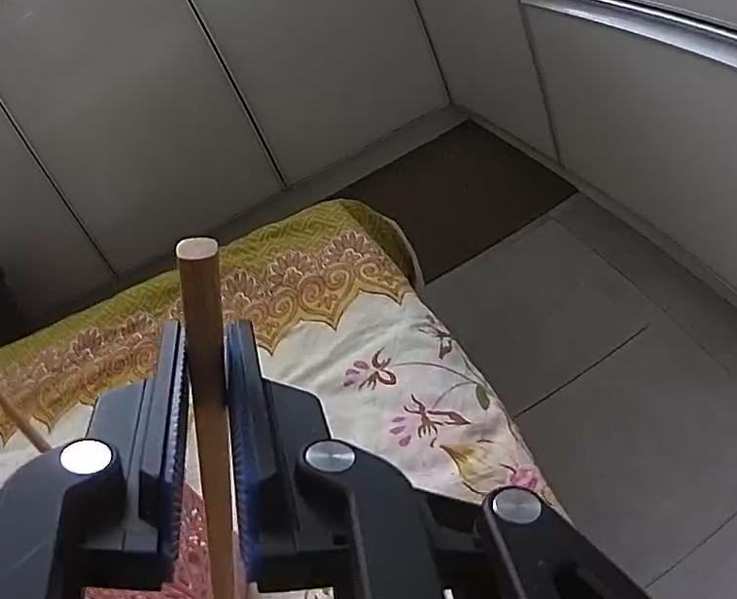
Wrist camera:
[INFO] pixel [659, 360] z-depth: 73.6 cm
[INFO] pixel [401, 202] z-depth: 120.0 cm
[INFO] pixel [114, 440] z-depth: 8.7 cm
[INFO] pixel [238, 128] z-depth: 109.9 cm
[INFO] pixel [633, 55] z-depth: 61.2 cm
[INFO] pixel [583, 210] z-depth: 99.2 cm
